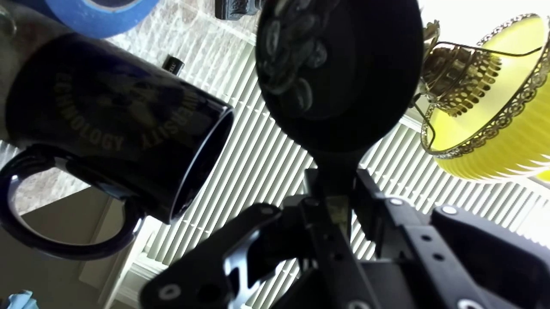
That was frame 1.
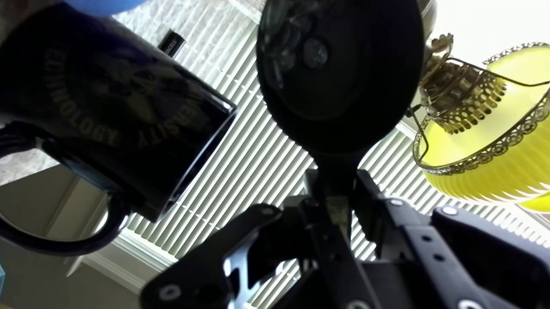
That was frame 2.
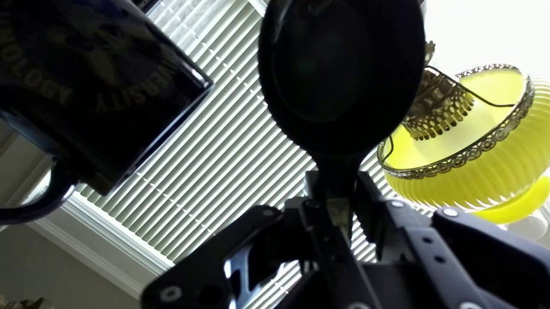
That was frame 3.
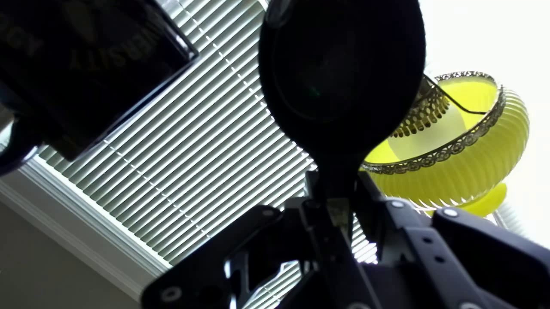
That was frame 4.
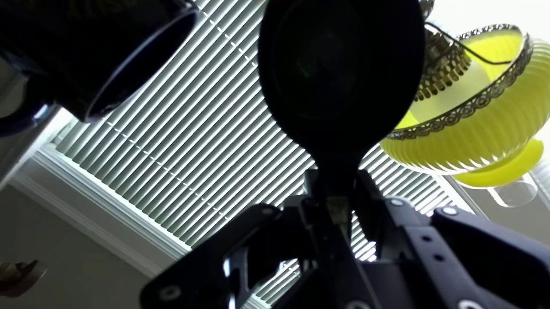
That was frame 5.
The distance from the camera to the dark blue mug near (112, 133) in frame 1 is 15.3 cm.
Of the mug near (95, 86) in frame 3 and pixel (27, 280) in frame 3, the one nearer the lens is the mug near (95, 86) in frame 3.
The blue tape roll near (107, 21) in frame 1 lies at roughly 15.5 cm from the camera.
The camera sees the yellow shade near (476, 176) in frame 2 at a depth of 31.6 cm.
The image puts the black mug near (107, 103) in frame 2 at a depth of 13.9 cm.
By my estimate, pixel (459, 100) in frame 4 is 37.5 cm from the camera.
